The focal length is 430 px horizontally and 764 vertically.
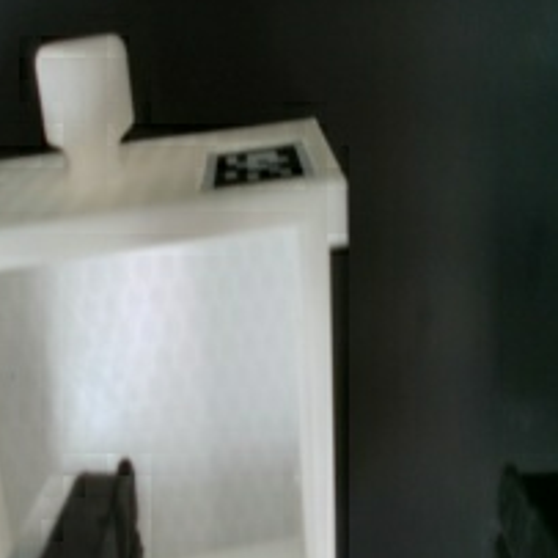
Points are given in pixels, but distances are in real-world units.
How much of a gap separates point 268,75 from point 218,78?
14 millimetres

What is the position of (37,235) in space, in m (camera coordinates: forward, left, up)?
(0.085, 0.047, 0.005)

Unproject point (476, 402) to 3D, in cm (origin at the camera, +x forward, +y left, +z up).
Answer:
(15.1, -6.9, -2.4)

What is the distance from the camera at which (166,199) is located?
89mm

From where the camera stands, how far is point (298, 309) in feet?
0.450

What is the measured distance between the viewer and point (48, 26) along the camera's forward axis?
0.388 feet

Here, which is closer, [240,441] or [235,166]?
[235,166]

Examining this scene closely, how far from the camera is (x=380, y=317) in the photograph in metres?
0.141

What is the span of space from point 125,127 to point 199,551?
3.51 inches

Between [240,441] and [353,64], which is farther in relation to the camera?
[240,441]

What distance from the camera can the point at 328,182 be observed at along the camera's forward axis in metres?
0.087

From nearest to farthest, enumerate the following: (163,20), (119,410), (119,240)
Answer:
(119,240) < (163,20) < (119,410)

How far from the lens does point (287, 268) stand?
0.134 metres

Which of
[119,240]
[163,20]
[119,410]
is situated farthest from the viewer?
[119,410]

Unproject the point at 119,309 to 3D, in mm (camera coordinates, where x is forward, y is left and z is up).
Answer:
(134, 49, -5)

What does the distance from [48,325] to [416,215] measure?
0.374ft

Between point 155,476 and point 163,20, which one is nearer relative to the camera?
point 163,20

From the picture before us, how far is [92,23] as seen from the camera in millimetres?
119

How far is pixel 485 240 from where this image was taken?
139 millimetres

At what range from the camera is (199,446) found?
0.145 metres

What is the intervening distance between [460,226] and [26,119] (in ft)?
0.426

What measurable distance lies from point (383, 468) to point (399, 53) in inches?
3.13
